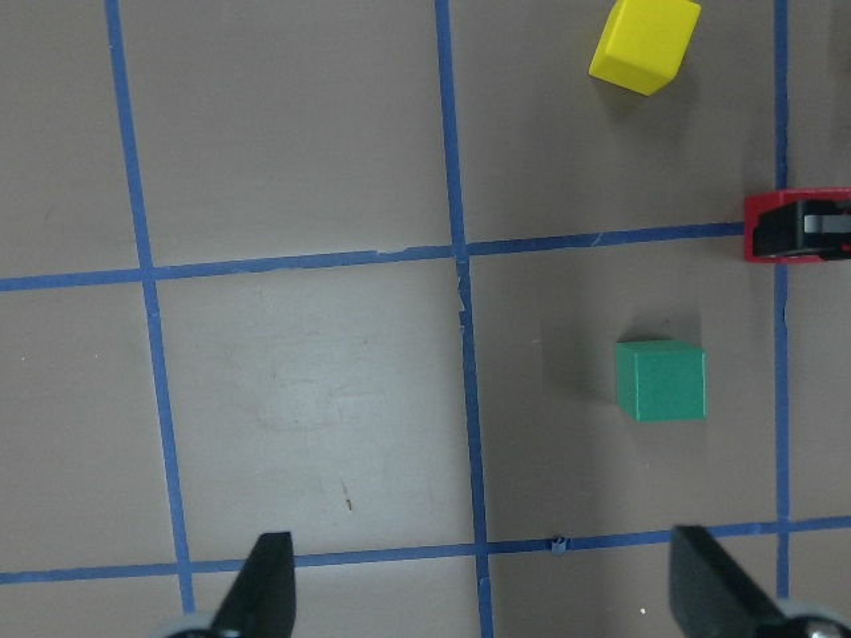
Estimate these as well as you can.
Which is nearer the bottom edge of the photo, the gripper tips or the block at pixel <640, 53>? The gripper tips are closer to the bottom edge than the block at pixel <640, 53>.
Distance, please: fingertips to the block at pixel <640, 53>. About 35.5 cm from the block at pixel <640, 53>.
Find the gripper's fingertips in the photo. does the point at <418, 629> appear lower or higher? In the photo, the point at <418, 629> appears lower than the gripper's fingertips.
